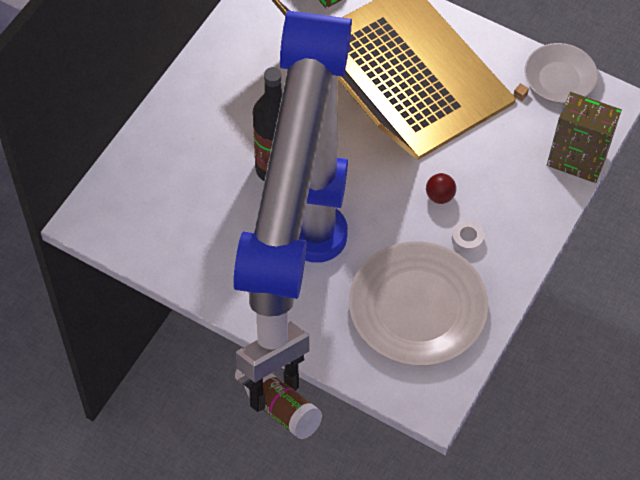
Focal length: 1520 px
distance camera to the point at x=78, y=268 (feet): 10.1
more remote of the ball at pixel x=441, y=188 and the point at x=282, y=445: point at x=282, y=445
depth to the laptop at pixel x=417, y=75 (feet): 9.8
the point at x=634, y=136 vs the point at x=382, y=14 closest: point at x=382, y=14
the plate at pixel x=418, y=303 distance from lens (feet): 9.0
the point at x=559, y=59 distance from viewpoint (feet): 9.9
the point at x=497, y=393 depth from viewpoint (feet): 11.9
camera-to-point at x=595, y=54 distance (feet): 13.6
